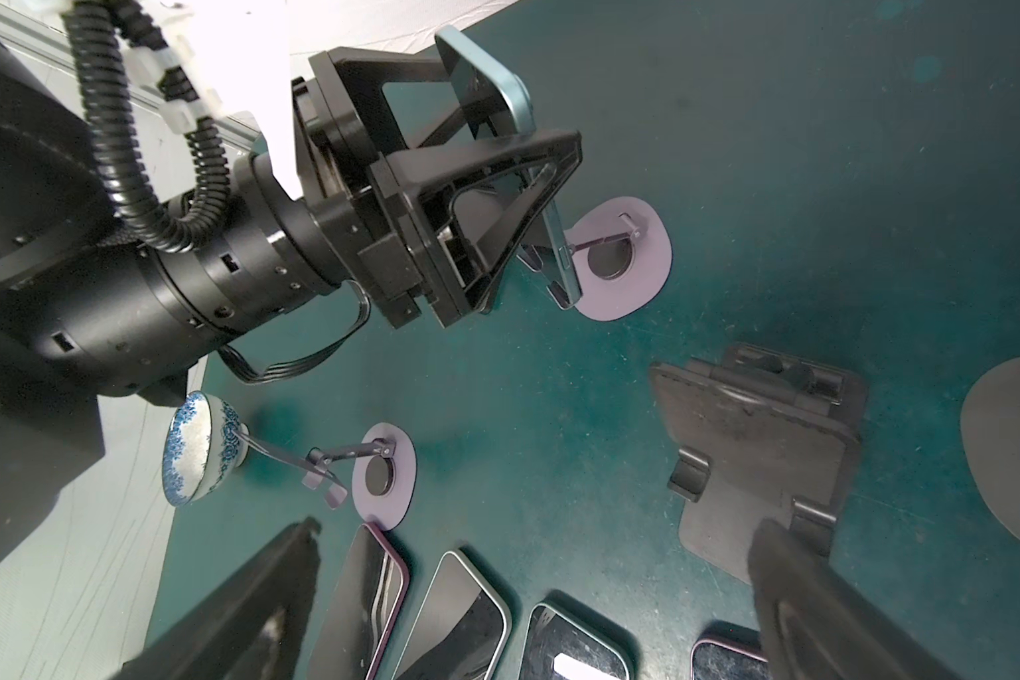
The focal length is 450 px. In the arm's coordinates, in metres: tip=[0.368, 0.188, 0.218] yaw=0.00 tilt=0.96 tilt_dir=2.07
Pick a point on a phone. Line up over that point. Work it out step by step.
Phone: pixel (459, 633)
Going straight down, the gripper lands at: (726, 489)
Gap right in the picture ≈ -0.198 m
Gap up in the picture ≈ -0.096 m
Picture right, in the arm's axes = (cos(yaw), sin(yaw)) = (cos(0.00), sin(0.00)) = (1.000, 0.000)
Picture up, in the arm's axes = (-sin(yaw), cos(yaw)) = (0.000, 1.000)
Move = gap right * picture right + gap up * picture up = -0.198 * (1.000, 0.000) + (-0.096) * (0.000, 1.000) = (-0.198, -0.096) m
Goal = tip + move = (0.368, 0.188) + (-0.198, -0.096) = (0.170, 0.092) m
Length of the move = sqrt((-0.198)^2 + (-0.096)^2) = 0.220 m
Lined up before moving (within 0.02 m)? 0.220 >= 0.02, so no
